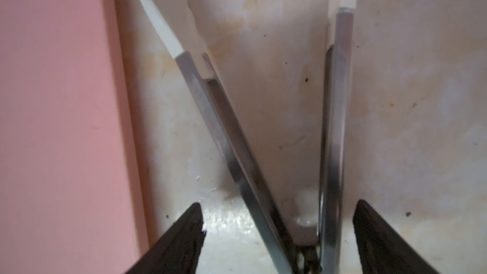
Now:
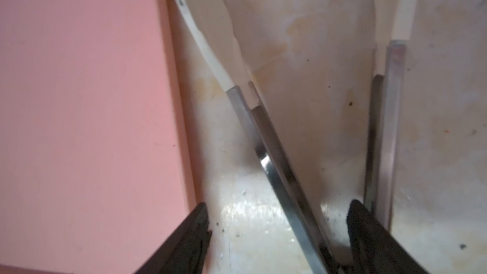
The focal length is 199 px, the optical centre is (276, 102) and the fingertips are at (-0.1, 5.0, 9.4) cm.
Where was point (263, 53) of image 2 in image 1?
[219, 27]
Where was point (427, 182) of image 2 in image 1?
[376, 154]
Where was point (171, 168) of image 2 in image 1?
[113, 155]
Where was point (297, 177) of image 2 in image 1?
[254, 156]
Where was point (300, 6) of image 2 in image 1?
out of view
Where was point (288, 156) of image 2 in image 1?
[245, 134]
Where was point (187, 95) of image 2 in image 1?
[133, 72]
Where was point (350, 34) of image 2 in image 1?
[305, 11]
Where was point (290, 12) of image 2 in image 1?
out of view
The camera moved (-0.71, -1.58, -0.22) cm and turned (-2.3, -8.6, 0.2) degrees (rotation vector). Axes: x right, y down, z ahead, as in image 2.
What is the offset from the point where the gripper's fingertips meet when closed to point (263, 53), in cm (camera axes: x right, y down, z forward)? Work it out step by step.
In image 1: (219, 27)
Lens distortion: small
With the camera's turn undone = (219, 27) rotated by (2.3, 8.6, -0.2) degrees = (249, 20)
Shift in y = 20 - 53 = -33 px
Pixels from centre = 20 - 102 = -82 px
Depth = (focal length * move down - pixels from centre * move ahead) / shift = (199 * (-1.58) - (-82) * (-0.22)) / (-33) = (-314.42 - 18.04) / (-33) = -332.46 / (-33) = 10.1 cm
Right of the camera ≈ -0.7 cm
Down from the camera ≈ -2.3 cm
From the fingertips = (right, down, depth) - fingertips = (-0.7, -2.3, 10.1) - (-0.1, 5.0, 9.4) = (-0.6, -7.3, 0.7) cm
Between the fingers? no
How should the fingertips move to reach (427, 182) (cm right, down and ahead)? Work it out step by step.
In image 1: (376, 154)
Lens distortion: small
With the camera's turn undone = (376, 154) rotated by (2.3, 8.6, -0.2) degrees = (416, 150)
Shift in y = 150 - 182 = -32 px
Pixels from centre = 150 - 102 = 48 px
Depth = (focal length * move down - pixels from centre * move ahead) / shift = (199 * (-1.58) - 48 * (-0.22)) / (-32) = (-314.42 - (-10.56)) / (-32) = -303.86 / (-32) = 9.5 cm
Right of the camera ≈ 7.2 cm
Down from the camera ≈ 3.5 cm
From the fingertips = (right, down, depth) - fingertips = (7.2, 3.5, 9.5) - (-0.1, 5.0, 9.4) = (7.3, -1.5, 0.1) cm
Between the fingers? no
